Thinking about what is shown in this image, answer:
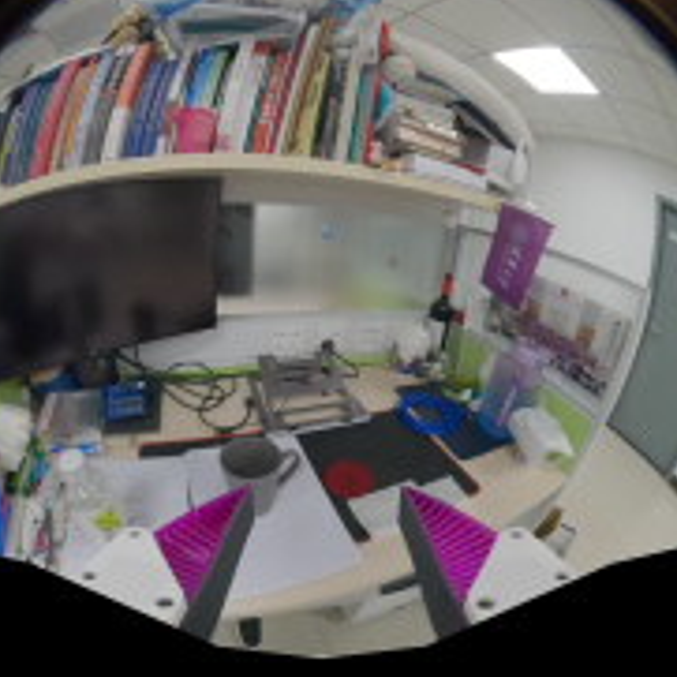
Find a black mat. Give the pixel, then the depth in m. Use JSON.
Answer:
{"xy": [383, 446], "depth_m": 0.610}

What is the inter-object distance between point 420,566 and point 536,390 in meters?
0.613

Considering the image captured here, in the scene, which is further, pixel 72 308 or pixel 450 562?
pixel 72 308

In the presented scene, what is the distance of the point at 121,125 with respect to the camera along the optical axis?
0.337 meters

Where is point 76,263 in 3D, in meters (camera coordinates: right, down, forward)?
(-0.452, -0.142, 0.420)

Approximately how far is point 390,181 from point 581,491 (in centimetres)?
187.5

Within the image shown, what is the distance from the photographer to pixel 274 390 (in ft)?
2.194

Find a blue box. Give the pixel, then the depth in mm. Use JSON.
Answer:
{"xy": [132, 405], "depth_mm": 558}

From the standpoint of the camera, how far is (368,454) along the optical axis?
0.584 meters

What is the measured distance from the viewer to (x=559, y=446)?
0.476 meters

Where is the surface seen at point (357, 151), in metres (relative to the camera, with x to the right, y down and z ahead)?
(0.034, -0.309, 0.474)

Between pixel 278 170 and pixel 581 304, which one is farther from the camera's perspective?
pixel 581 304

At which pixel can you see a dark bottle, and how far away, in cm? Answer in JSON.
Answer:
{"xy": [446, 323], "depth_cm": 88.0}

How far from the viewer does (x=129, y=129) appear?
357 millimetres

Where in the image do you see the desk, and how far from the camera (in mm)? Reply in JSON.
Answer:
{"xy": [394, 555], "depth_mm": 384}

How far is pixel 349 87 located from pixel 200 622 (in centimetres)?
62.4

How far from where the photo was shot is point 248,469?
0.447 meters

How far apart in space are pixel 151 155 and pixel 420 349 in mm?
744

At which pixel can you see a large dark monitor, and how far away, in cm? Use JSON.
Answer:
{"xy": [91, 274], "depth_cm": 44.9}

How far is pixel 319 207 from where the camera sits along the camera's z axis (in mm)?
720

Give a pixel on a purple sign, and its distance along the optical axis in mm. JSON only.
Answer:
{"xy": [514, 252], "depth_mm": 588}

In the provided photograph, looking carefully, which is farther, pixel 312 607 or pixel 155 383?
pixel 155 383

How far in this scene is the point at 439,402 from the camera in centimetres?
76.7
